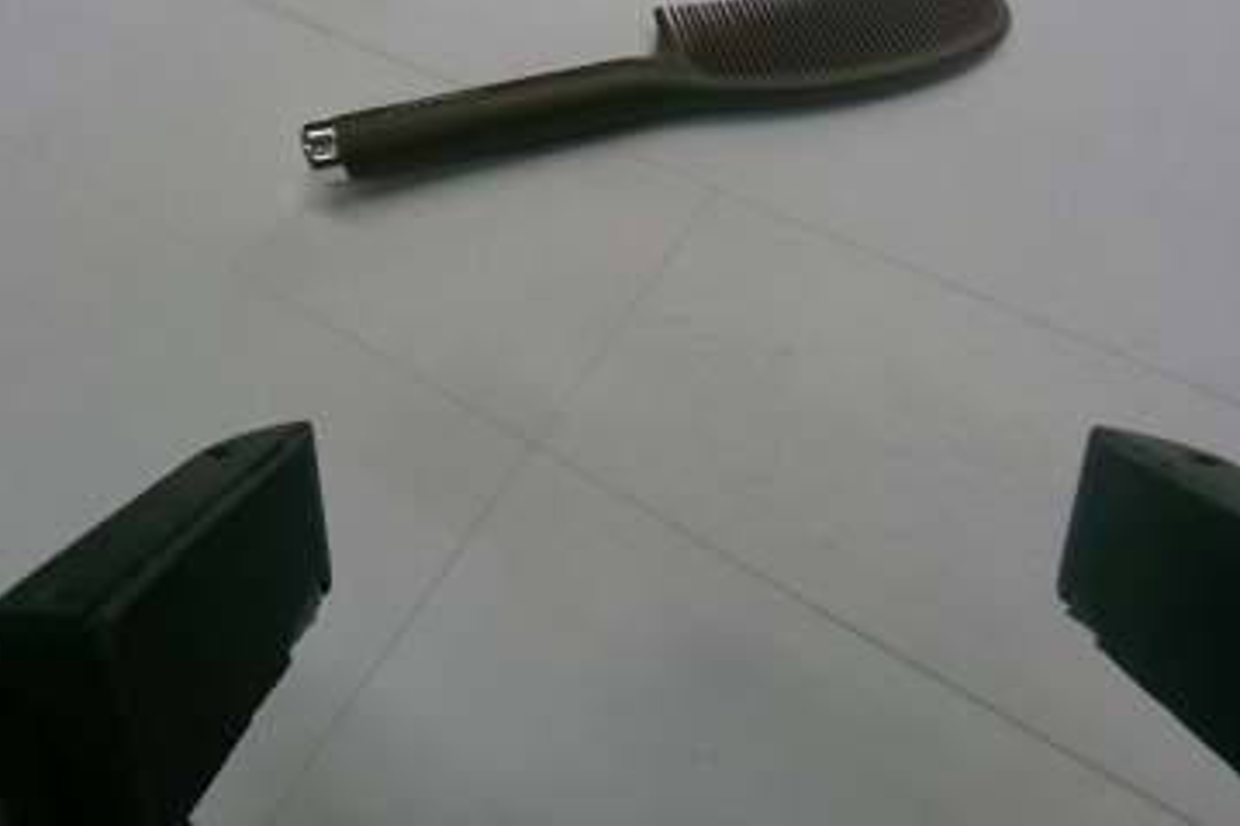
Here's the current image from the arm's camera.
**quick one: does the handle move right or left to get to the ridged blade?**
Right.

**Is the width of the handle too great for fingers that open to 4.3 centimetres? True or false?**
False.

